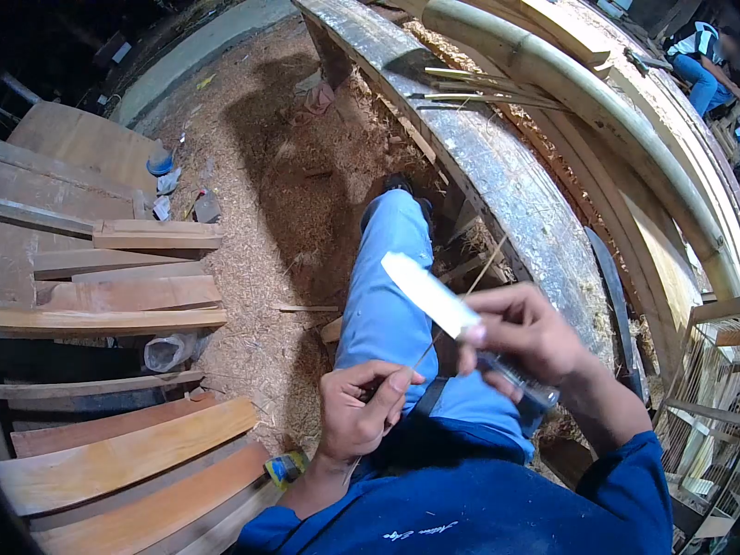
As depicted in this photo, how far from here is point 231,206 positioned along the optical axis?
1.085 m

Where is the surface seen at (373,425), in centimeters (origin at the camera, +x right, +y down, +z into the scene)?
(0.1, 12.8, 22.3)

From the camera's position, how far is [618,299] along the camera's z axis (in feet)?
0.997

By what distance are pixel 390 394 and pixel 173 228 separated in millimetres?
1131

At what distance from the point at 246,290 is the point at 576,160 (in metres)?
1.054

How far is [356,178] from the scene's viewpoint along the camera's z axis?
1.036 m

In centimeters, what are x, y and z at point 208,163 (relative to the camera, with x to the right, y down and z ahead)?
(-84.4, -59.2, 121.9)

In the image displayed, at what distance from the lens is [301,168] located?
3.570ft

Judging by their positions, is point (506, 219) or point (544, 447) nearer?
point (506, 219)

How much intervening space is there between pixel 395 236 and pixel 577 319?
304 mm

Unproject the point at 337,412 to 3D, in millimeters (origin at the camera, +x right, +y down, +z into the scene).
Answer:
(-31, 121, 234)

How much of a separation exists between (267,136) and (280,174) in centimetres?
25.9

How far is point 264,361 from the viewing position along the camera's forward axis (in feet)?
2.980

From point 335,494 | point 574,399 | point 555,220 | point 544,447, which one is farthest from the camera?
point 544,447

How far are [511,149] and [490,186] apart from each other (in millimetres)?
84

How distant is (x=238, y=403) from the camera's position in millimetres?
868

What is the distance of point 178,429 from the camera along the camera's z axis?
1.877 feet

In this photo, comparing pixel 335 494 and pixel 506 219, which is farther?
pixel 506 219

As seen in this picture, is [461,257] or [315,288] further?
[315,288]

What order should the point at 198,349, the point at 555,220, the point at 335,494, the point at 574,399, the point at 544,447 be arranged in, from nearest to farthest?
the point at 574,399 → the point at 335,494 → the point at 555,220 → the point at 544,447 → the point at 198,349

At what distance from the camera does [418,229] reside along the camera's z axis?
0.449 meters

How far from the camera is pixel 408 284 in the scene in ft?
0.710

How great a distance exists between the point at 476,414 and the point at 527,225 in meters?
0.298
